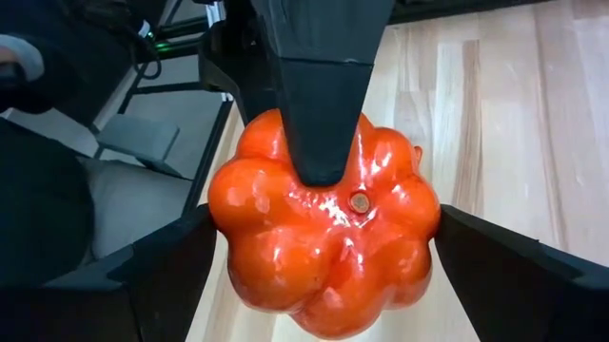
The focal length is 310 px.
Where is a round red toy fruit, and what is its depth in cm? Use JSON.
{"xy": [330, 259], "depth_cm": 8.7}
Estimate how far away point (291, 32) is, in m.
0.074
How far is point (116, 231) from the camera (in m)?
0.659
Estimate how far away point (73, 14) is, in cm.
45.6
